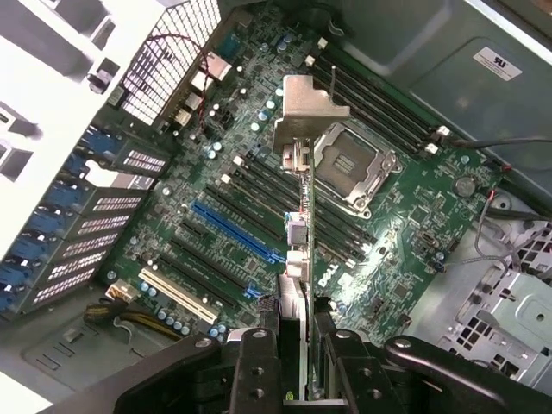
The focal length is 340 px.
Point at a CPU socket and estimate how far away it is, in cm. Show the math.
Location: (354, 163)
Endpoints: (330, 198), (371, 136)
Apparent size = sqrt((371 - 330)^2 + (198 - 136)^2) = 74 px
Actual size: about 7.4 cm
Depth = focal length * actual size / apparent size = 340 * 7.4 / 74 = 34.0 cm
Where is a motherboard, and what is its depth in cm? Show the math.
Location: (205, 236)
Endpoints: (176, 138), (422, 292)
Apparent size = sqrt((422 - 176)^2 + (292 - 138)^2) = 290 px
Actual size: about 29.1 cm
Depth = focal length * actual size / apparent size = 340 * 29.1 / 290 = 34.1 cm
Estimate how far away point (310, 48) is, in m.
0.327
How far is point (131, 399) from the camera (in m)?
0.079
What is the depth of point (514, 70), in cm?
22.5
